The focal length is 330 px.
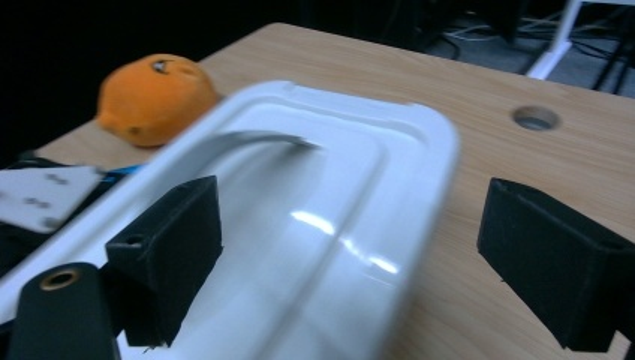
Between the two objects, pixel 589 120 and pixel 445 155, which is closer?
pixel 445 155

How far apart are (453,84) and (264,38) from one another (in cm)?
39.7

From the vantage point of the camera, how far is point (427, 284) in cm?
25.9

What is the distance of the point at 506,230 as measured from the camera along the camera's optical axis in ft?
0.271

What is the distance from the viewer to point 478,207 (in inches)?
11.87

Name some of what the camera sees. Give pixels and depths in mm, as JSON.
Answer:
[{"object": "lid", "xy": [322, 210], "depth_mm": 162}]

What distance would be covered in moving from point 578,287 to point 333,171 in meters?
0.124

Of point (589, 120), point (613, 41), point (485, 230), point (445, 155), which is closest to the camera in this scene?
point (485, 230)

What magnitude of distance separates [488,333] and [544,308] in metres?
0.188

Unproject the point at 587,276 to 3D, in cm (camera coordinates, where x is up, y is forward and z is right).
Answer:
(-1.9, 6.2, 5.2)

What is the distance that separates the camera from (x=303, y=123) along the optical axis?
0.214 m

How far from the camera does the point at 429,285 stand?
0.258 meters

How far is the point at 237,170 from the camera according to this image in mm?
188

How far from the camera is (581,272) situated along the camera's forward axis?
6.3 cm

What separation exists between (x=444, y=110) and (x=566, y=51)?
170.2 centimetres

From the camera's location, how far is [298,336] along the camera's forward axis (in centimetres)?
12.9

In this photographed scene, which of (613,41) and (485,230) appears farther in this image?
(613,41)

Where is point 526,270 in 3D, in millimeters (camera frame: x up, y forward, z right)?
(-22, 77, 50)
